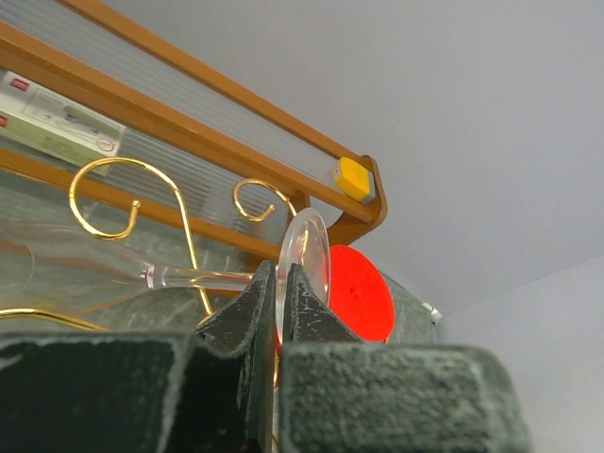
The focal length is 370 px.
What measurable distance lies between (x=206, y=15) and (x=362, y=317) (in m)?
0.51

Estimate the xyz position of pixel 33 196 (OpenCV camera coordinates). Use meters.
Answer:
(-0.358, -0.043, 0.488)

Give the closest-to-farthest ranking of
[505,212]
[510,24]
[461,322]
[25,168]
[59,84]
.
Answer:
[25,168] < [59,84] < [510,24] < [505,212] < [461,322]

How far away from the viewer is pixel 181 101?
1.110 ft

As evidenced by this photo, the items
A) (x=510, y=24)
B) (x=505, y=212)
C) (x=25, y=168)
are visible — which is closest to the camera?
(x=25, y=168)

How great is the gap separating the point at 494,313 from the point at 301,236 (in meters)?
0.92

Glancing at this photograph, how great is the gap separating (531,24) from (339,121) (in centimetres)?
30.5

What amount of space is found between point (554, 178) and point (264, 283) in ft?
2.43

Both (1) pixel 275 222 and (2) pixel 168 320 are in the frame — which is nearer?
(2) pixel 168 320

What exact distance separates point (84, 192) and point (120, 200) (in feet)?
0.11

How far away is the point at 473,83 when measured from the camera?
0.57 m

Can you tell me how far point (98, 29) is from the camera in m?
0.31

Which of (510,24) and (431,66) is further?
(431,66)

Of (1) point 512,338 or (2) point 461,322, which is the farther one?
(2) point 461,322

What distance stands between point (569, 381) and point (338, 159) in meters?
0.67

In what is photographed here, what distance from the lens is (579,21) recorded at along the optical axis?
49.1 centimetres

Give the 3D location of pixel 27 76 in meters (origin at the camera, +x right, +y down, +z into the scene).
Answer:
(-0.268, -0.149, 0.358)

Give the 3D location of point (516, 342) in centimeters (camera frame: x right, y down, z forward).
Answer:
(49.5, 26.0, 83.9)

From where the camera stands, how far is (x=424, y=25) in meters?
0.52

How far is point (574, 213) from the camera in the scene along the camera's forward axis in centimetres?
72.3

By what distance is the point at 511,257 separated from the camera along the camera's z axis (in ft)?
2.74

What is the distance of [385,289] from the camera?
289 mm

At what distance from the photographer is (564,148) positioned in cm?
62.8
